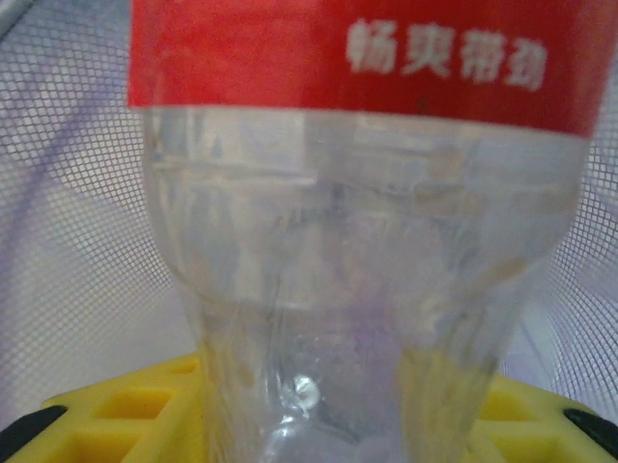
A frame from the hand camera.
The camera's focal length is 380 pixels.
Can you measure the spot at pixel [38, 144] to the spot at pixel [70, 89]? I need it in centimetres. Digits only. 2.6
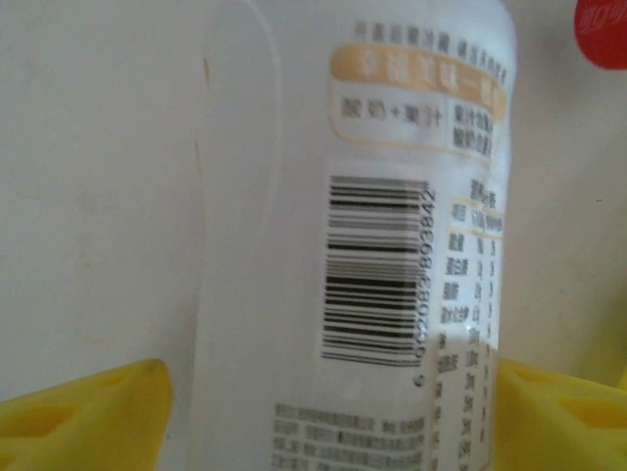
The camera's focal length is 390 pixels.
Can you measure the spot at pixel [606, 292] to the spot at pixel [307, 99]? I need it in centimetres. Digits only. 12.5
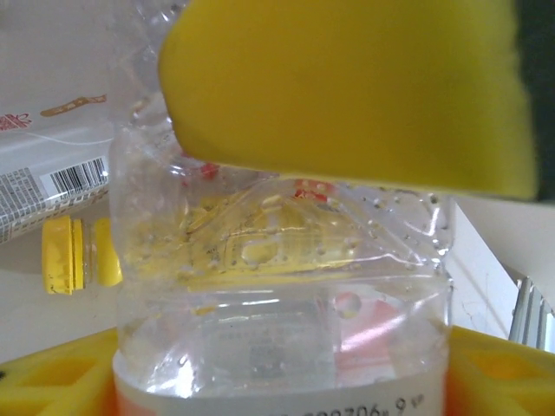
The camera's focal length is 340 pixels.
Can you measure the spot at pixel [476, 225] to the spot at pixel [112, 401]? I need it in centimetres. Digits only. 72.8
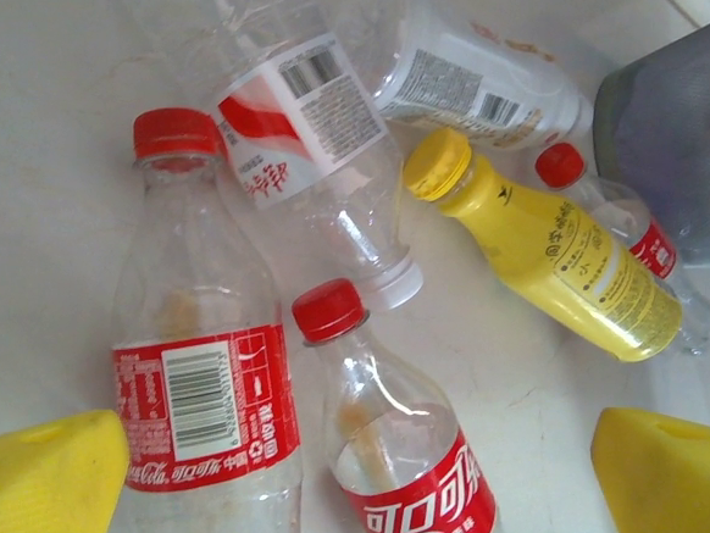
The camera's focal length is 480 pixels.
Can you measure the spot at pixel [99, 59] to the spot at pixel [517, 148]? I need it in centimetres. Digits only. 24.3
